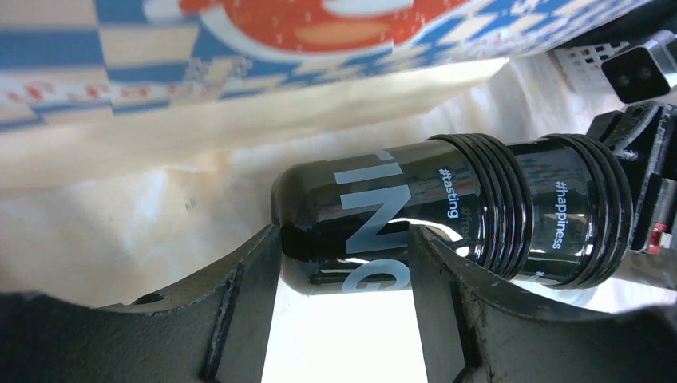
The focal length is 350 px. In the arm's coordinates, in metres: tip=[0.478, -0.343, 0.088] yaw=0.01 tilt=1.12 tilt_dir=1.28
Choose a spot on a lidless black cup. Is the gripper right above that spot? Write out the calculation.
Lidless black cup: pixel (525, 203)
Going straight down, the gripper lands at: (344, 236)
Error right in the image ≈ 0.074 m
Error up in the image ≈ 0.014 m
Image right, in the arm's axes = (cos(yaw), sin(yaw)) = (cos(0.01), sin(0.01)) = (1.000, 0.010)
Image up, in the arm's axes = (-sin(yaw), cos(yaw)) = (-0.010, 1.000)
Move = error right × image right + error up × image up = 0.074 × (1.000, 0.010) + 0.014 × (-0.010, 1.000) = (0.074, 0.015) m
Goal = tip + move = (0.478, -0.343) + (0.074, 0.015) = (0.552, -0.328) m
Distance to move = √(0.074² + 0.015²) = 0.076 m
Lined up (within 0.02 m)? 0.076 ≥ 0.02, so no
